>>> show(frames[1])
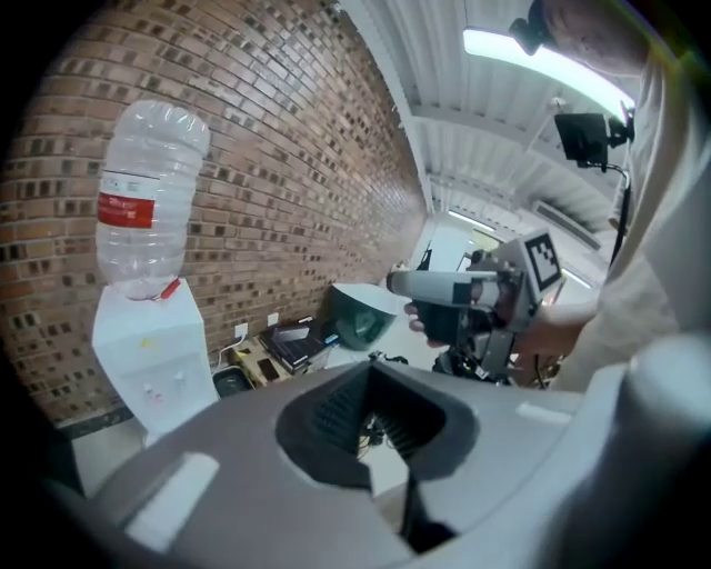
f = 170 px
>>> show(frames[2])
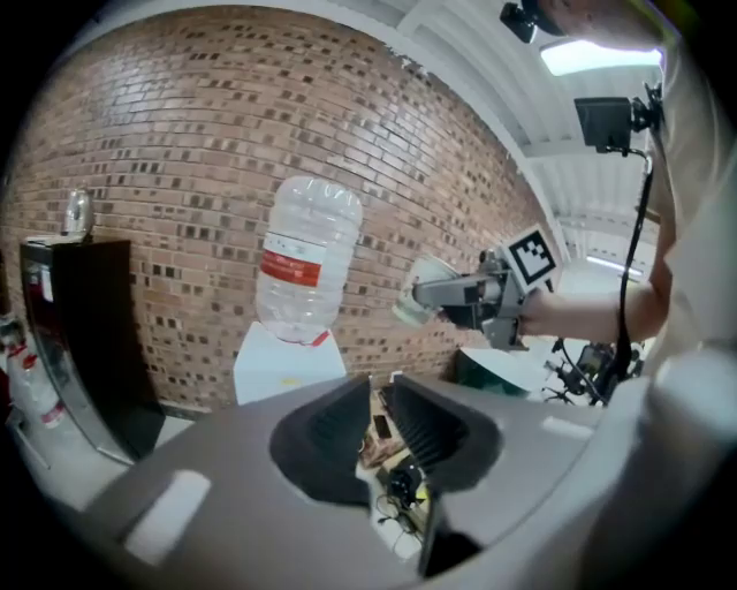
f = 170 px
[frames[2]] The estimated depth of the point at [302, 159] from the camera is 581 millimeters.
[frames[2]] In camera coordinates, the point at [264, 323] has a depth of 429 millimeters.
